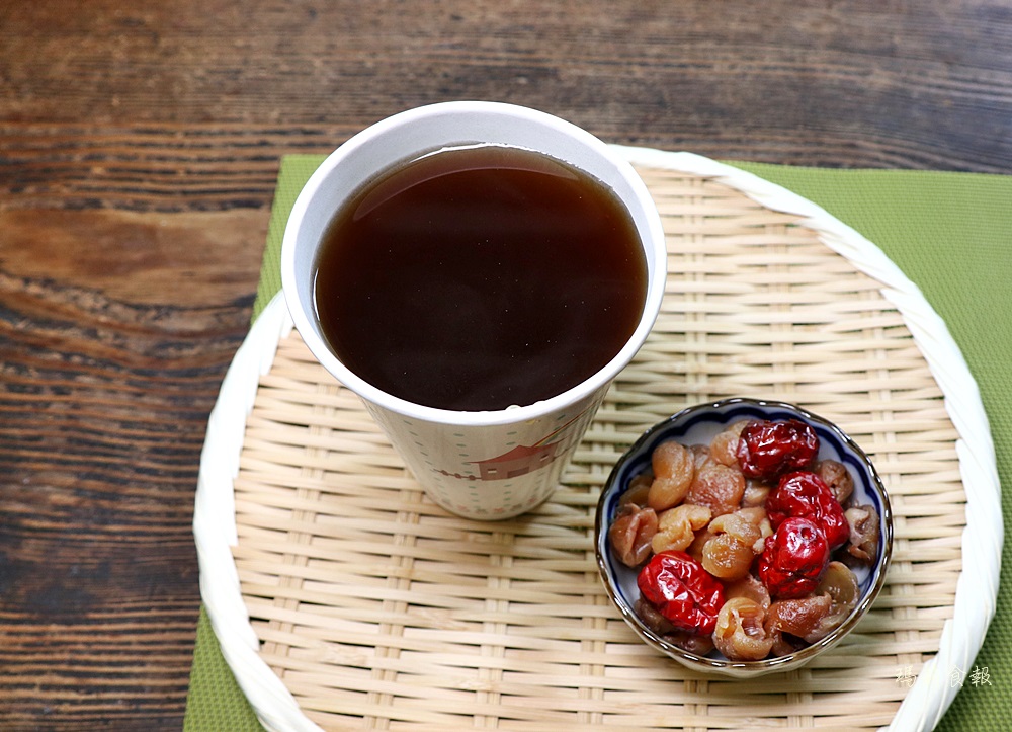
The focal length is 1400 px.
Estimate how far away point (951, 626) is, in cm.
38.9
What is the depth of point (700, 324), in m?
0.437
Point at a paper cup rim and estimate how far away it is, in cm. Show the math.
Position in the image: (476, 414)
Opposite edges: (281, 280), (664, 259)
Span in pixels = √((664 − 281)² + (280 − 259)²) = 384 px
Actual span ≈ 9.3 cm
Distance = focal length × actual span / span in pixels = 1400 × 9.3 / 384 = 33.9 cm
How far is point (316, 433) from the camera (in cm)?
42.7
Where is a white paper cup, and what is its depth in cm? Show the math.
Position in the image: (442, 435)
Opposite edges: (436, 104), (503, 517)
Span in pixels = √((503 − 436)² + (517 − 104)²) = 418 px
Actual span ≈ 10.9 cm
Distance = focal length × actual span / span in pixels = 1400 × 10.9 / 418 = 36.5 cm
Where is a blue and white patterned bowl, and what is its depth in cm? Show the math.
Position in the image: (704, 432)
Opposite edges: (597, 540), (889, 503)
Span in pixels = √((889 − 597)² + (540 − 503)²) = 294 px
Actual span ≈ 8.3 cm
Distance = focal length × actual span / span in pixels = 1400 × 8.3 / 294 = 39.5 cm
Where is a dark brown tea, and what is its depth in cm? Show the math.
Position in the image: (479, 279)
Opposite edges: (315, 292), (646, 264)
Span in pixels = √((646 − 315)² + (292 − 264)²) = 332 px
Actual span ≈ 8.6 cm
Distance = focal length × actual span / span in pixels = 1400 × 8.6 / 332 = 36.3 cm
